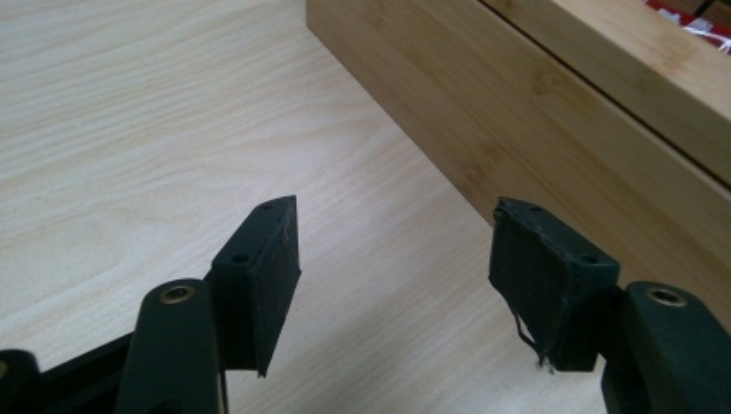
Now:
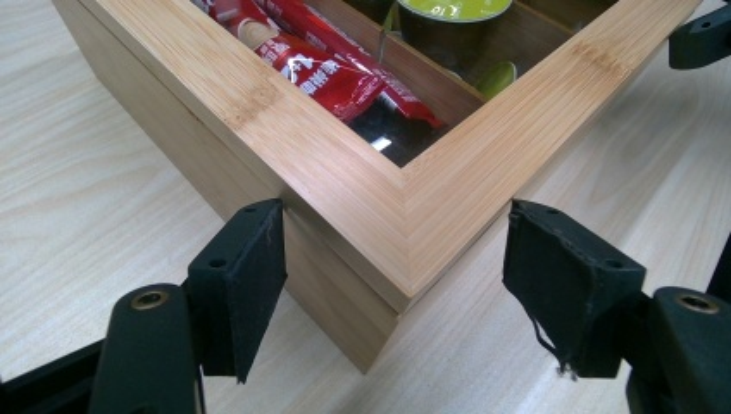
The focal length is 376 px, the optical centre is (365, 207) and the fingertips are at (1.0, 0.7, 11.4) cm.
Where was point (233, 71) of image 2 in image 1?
[628, 16]
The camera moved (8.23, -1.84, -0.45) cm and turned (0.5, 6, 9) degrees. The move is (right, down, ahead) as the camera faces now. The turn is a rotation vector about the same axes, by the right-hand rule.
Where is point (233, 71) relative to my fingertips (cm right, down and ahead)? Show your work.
In image 1: (628, 16)
Lens distortion: small
Without the rotation = (628, 16) rotated by (-0.5, -6, -9) degrees = (542, -2)
Shift in x = 542 − 233 = 309 px
Pixels from centre = 542 − 365 = 177 px
Depth = (focal length × move right − pixels from centre × move ahead) / shift = (376 × 8.23 − 177 × (-0.45)) / 309 = (3094.48 − (-79.65)) / 309 = 3174.13 / 309 = 10.3 cm
Right of the camera = (x − centre x) × depth / focal length = (233 − 365) × 10.3 / 376 = -3.6 cm
Down from the camera = (y − centre y) × depth / focal length = (71 − 207) × 10.3 / 376 = -3.7 cm
From the fingertips = (right, down, depth) − fingertips = (-3.6, -3.7, 10.3) − (1.0, 0.7, 11.4) = (-4.6, -4.4, -1.1) cm
Is that point where the fingertips would close? no
